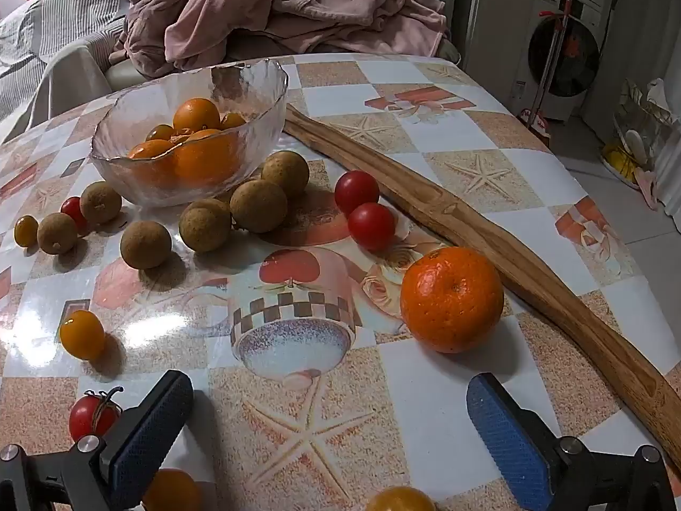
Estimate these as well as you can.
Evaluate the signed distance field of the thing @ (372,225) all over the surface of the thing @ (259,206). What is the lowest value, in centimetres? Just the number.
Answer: 2.9
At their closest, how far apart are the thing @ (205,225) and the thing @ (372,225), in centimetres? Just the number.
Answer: 5.2
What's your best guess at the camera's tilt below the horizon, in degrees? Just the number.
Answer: 51
